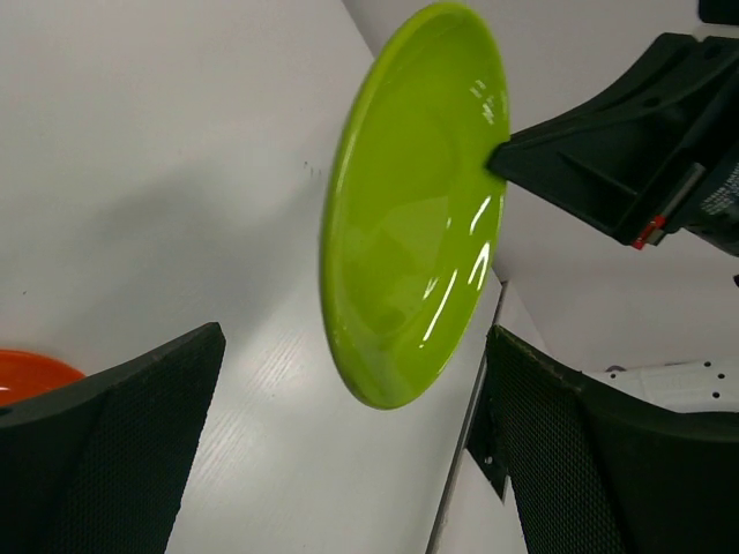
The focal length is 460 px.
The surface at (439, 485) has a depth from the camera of 21.9 inches.
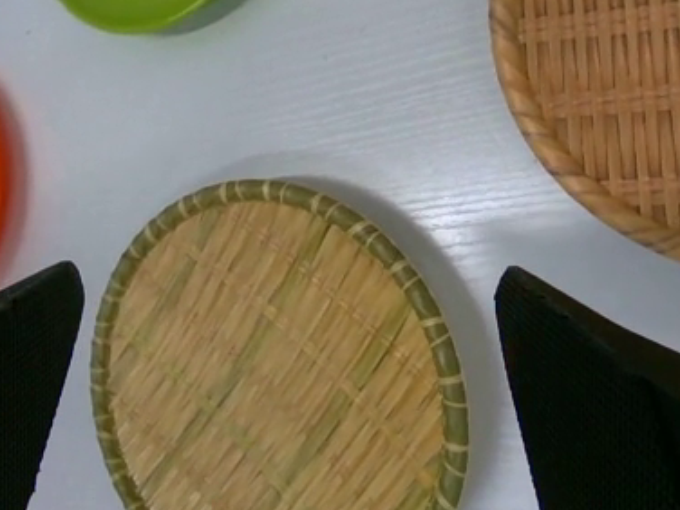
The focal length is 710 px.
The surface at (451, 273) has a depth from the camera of 10.8 inches.
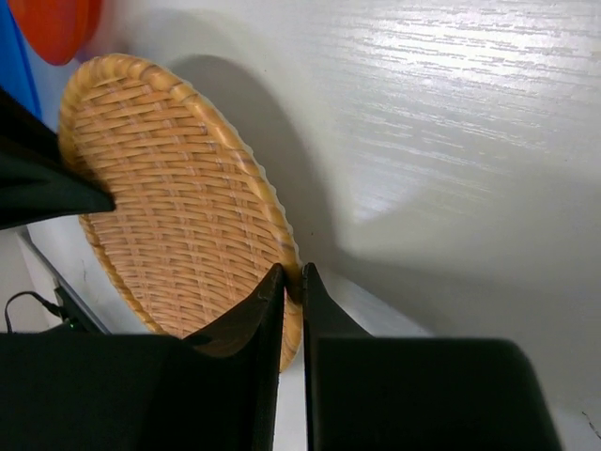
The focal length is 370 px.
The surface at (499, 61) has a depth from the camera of 3.5 inches.
